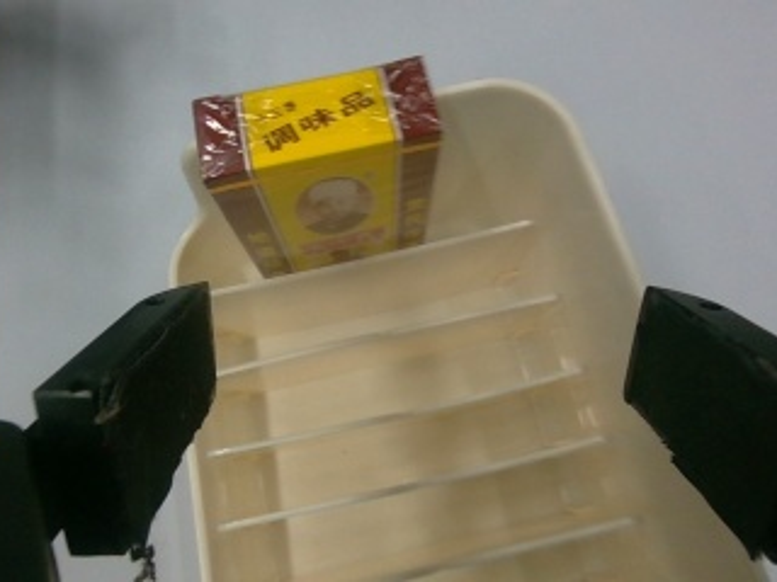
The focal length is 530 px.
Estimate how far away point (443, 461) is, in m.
0.22
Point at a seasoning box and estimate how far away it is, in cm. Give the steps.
Location: (316, 149)
Edge pixels: (212, 192), (438, 148)
Span in pixels = √((438 − 212)² + (192 − 148)²) = 230 px
Actual span ≈ 5.7 cm
Distance from the camera = focal length × actual span ÷ span in pixels = 530 × 5.7 ÷ 230 = 13.1 cm
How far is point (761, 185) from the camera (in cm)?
26.1
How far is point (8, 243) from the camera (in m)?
0.26
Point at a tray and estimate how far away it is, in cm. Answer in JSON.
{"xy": [423, 447], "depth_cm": 22.4}
